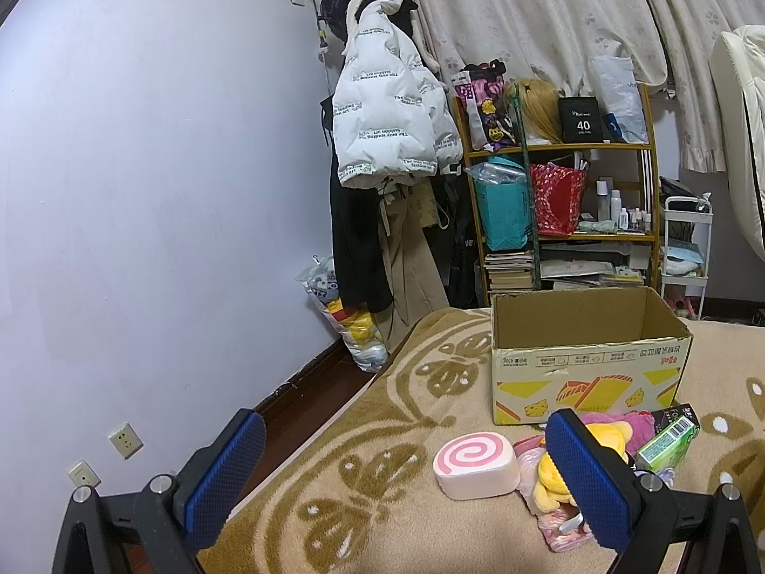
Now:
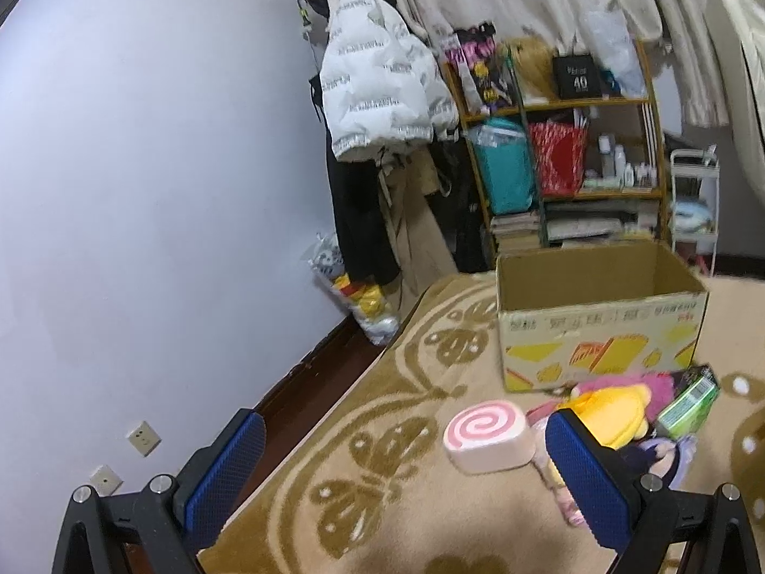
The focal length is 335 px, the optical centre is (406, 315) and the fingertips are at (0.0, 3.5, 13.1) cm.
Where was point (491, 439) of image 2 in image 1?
[479, 467]
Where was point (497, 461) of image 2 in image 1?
[483, 489]
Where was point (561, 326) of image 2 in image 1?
[551, 364]
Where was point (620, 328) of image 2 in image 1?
[606, 369]
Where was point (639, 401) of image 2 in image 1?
[620, 437]
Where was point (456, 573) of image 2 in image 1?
out of view
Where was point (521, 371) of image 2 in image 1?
[510, 405]
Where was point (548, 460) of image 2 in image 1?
[533, 486]
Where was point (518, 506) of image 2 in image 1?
[502, 532]
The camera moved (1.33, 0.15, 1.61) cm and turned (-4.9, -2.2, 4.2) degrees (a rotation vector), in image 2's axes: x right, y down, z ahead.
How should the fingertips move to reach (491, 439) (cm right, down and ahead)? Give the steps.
In image 1: (479, 467)
Lens distortion: too large to triangulate
Depth ≈ 27.1 cm
Right of the camera ≈ 7.4 cm
Down from the camera ≈ 10.8 cm
From the fingertips = (right, down, depth) - fingertips = (7.4, 10.8, 27.1) - (0.0, 3.5, 13.1) = (7.4, 7.3, 14.0) cm
Would closing now pinch that exact spot? no
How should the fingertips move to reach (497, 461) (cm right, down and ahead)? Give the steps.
In image 1: (483, 489)
Lens distortion: too large to triangulate
Depth ≈ 28.2 cm
Right of the camera ≈ 8.5 cm
Down from the camera ≈ 13.6 cm
From the fingertips = (right, down, depth) - fingertips = (8.5, 13.6, 28.2) - (0.0, 3.5, 13.1) = (8.5, 10.1, 15.1) cm
Would closing now pinch that exact spot? no
